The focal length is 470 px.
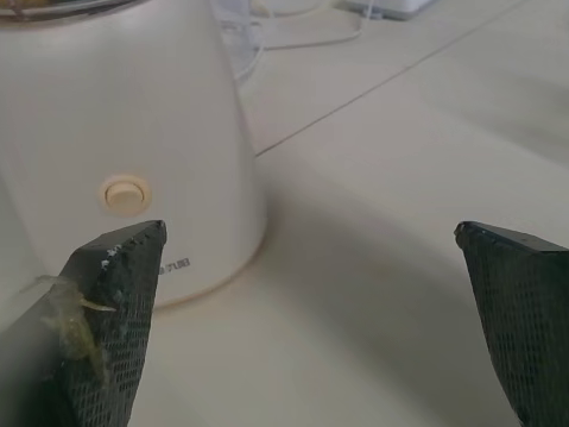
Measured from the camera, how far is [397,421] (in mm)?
200

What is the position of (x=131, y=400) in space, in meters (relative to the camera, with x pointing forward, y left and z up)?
(0.078, 0.026, -0.032)

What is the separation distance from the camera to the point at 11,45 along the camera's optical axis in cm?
17.0

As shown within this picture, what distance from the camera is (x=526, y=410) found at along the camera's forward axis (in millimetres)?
77

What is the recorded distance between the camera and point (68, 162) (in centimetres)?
19.4

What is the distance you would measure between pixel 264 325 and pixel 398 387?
0.071 metres

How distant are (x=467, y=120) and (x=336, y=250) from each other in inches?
6.85

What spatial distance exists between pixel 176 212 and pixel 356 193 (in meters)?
0.137

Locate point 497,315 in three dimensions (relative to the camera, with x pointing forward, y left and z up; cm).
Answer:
(8.6, -3.9, -1.9)

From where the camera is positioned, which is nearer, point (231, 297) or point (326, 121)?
point (231, 297)

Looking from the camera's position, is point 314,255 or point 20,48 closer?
point 20,48

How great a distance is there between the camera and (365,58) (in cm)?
46.3

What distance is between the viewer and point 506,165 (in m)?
0.325

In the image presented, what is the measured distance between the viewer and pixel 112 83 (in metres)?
0.177

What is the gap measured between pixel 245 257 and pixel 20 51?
0.149 m

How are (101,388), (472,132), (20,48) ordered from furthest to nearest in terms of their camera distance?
(472,132) → (20,48) → (101,388)

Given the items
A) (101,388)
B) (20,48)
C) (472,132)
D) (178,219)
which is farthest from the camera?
(472,132)

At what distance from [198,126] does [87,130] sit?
0.154 ft

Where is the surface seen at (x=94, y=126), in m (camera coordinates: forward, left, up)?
(0.185, 0.077, 0.035)

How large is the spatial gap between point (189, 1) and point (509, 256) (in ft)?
0.535

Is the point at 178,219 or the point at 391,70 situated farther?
the point at 391,70

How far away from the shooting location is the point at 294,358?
0.227 metres

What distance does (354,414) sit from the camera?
204 millimetres
